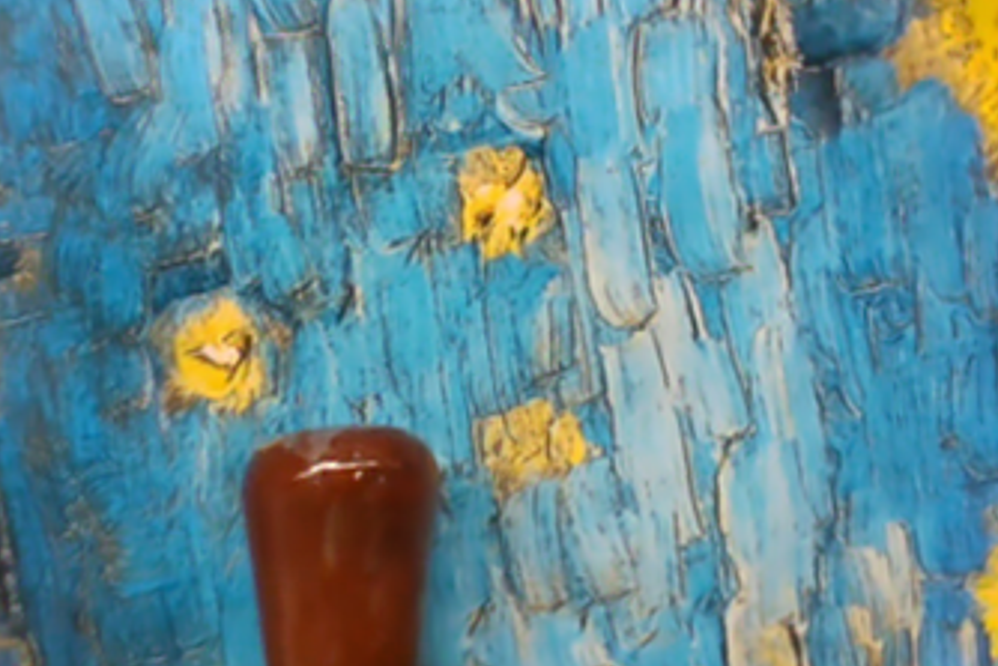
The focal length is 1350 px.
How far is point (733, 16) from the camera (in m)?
0.296
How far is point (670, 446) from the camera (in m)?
0.300
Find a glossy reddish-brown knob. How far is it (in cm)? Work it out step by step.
Location: (342, 482)
Edge pixels: (258, 589), (422, 589)
Size in pixels = 422 - 258 = 164 px
Actual size ≈ 3.3 cm
Depth = focal length * actual size / size in pixels = 1350 * 3.3 / 164 = 27.2 cm
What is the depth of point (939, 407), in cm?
29.7
